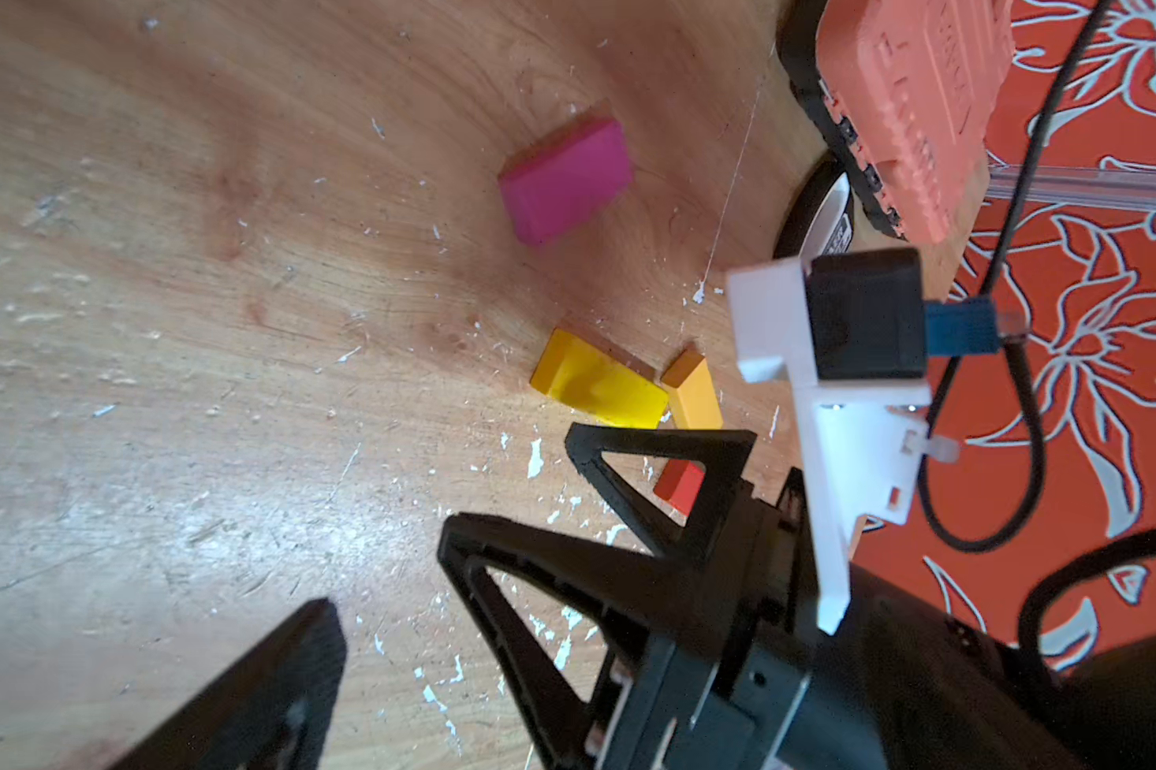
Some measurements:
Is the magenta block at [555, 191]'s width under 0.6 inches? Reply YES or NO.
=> NO.
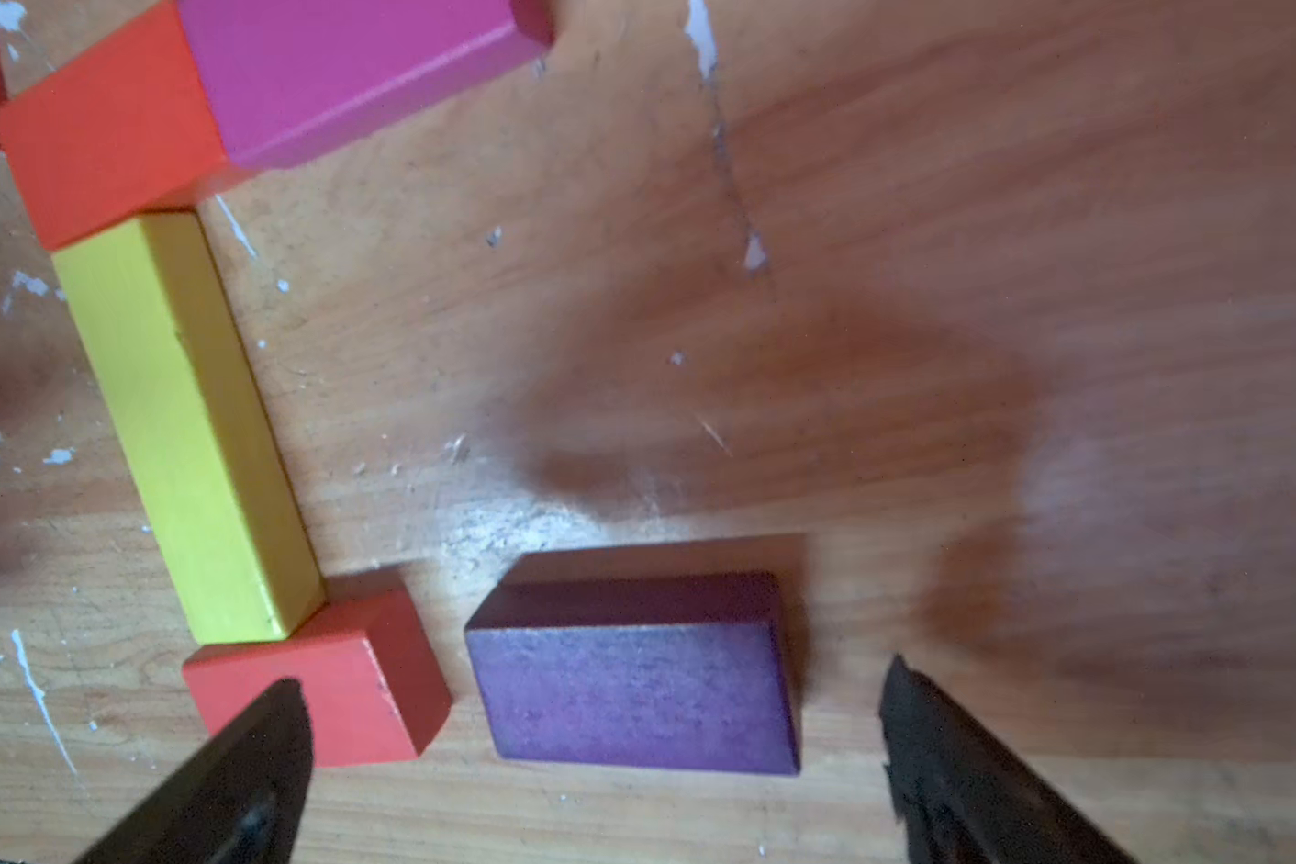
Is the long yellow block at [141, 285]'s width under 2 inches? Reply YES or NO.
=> YES.
